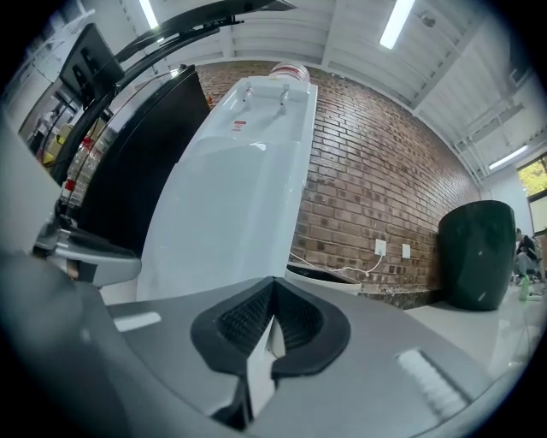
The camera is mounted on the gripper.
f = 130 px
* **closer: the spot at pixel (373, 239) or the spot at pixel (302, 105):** The spot at pixel (302, 105)
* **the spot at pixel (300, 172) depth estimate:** 24.3 centimetres
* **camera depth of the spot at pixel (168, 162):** 55.2 centimetres
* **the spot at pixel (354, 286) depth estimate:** 23.9 centimetres
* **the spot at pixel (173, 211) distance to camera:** 22.2 centimetres
